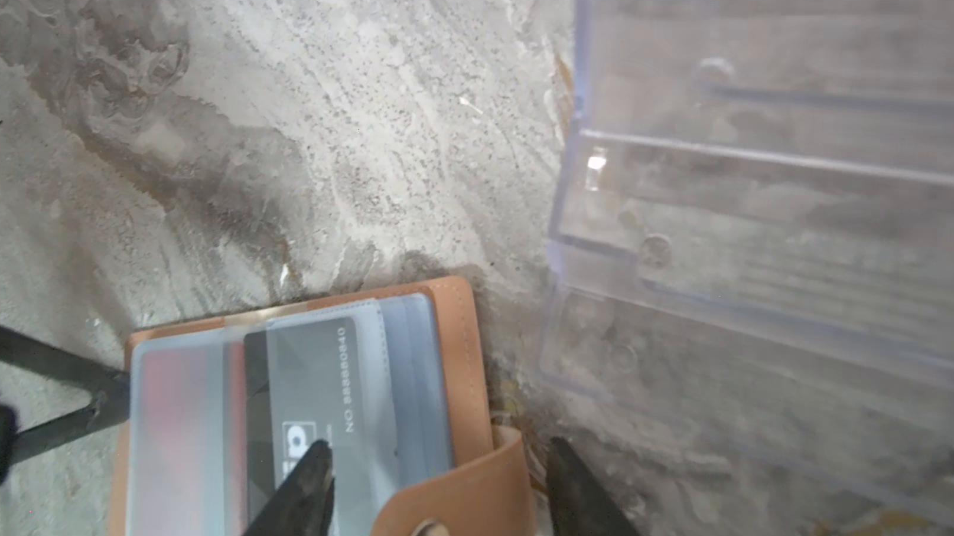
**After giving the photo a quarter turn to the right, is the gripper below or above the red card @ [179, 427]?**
below

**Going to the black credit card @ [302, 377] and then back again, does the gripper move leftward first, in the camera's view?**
yes

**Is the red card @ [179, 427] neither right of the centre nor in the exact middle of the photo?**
yes

